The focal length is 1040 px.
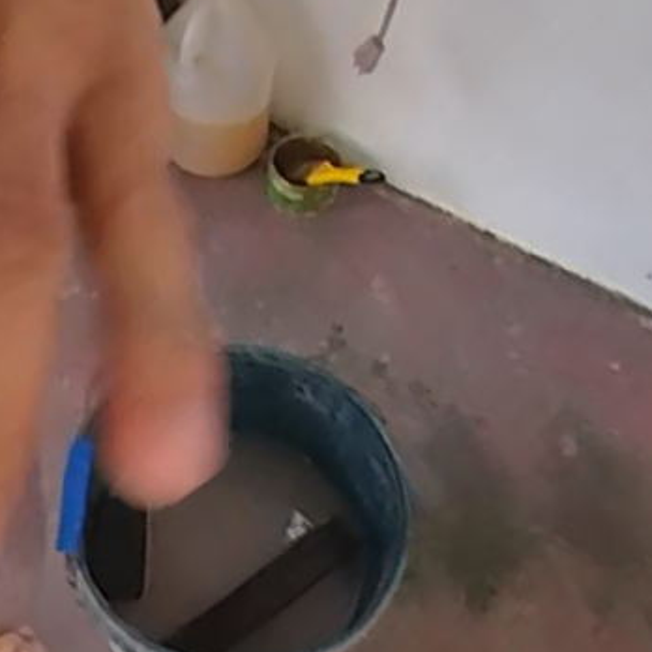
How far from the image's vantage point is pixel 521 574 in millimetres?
1261

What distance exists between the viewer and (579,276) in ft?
4.941

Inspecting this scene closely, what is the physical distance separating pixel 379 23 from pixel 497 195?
12.55 inches

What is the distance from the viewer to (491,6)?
4.257 feet

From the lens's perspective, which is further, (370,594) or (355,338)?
(355,338)

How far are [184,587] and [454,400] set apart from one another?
0.430 m

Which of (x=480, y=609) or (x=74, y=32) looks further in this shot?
(x=480, y=609)

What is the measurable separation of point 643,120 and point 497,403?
1.255 ft

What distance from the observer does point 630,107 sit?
4.195 feet

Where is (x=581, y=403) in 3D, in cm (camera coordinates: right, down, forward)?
(32.5, 10.2, 138.2)

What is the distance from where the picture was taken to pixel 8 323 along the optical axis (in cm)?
13.1

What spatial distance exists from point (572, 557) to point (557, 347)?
29.0 cm

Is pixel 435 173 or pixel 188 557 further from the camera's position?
pixel 435 173

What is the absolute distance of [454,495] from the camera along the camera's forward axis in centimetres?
129.9

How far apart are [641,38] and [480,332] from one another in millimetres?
418

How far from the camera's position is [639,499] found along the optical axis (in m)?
1.325

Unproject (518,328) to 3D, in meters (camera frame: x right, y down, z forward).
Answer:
(0.253, 0.006, 1.433)

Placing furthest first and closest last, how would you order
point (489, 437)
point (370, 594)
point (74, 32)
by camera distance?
point (489, 437) → point (370, 594) → point (74, 32)

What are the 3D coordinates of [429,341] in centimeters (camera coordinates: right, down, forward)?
(13.6, 2.3, 142.0)

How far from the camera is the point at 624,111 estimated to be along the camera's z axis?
128.5 centimetres

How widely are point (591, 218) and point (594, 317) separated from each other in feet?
0.446

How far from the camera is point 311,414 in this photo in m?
1.034

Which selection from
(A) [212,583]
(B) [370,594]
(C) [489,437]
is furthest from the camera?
(C) [489,437]
